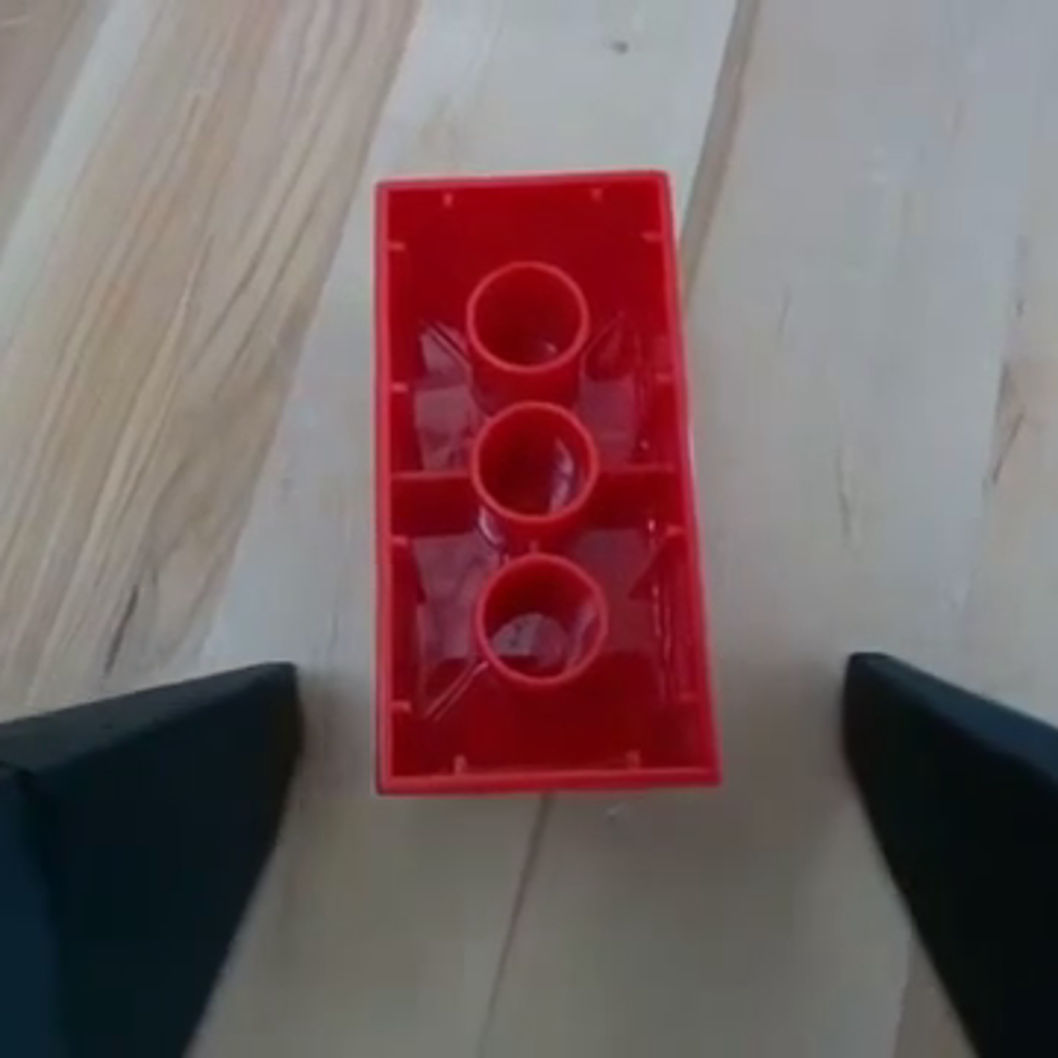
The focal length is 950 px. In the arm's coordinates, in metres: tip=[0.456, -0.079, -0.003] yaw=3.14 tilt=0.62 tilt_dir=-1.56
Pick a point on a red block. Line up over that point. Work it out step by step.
Red block: at (536, 483)
Where the gripper would land: (561, 702)
Offset right in the picture ≈ -0.004 m
Offset up in the picture ≈ 0.020 m
Picture right, in the arm's axes = (cos(yaw), sin(yaw)) = (cos(3.14), sin(3.14)) = (-1.000, 0.002)
Picture up, in the arm's axes = (-sin(yaw), cos(yaw)) = (-0.002, -1.000)
Move = offset right · picture right + offset up · picture up = -0.004 · (-1.000, 0.002) + 0.020 · (-0.002, -1.000) = (0.004, -0.020) m
Goal = tip + move = (0.456, -0.079) + (0.004, -0.020) = (0.460, -0.099) m
Distance to move = √(0.004² + (-0.020)²) = 0.02040 m
Lined up before the move (within 0.02 m)? 0.02040 ≥ 0.02, so no
